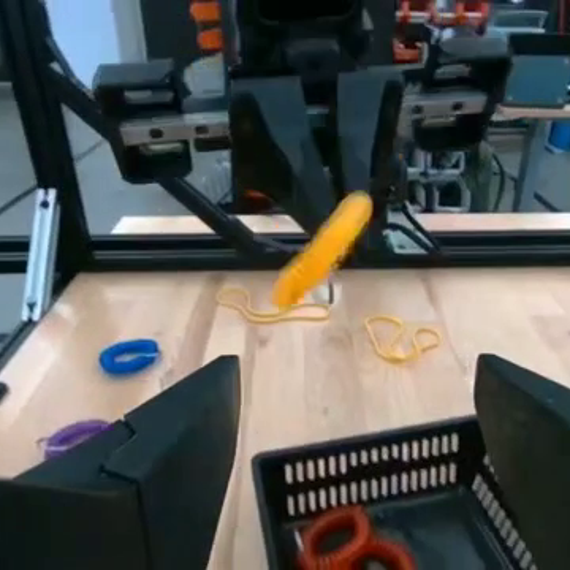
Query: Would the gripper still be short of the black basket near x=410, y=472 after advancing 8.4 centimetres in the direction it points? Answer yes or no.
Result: Yes.
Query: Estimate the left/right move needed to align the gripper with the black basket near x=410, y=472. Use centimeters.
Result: right by 5.7
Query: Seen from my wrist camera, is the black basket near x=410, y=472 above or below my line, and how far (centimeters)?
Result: down by 17.4
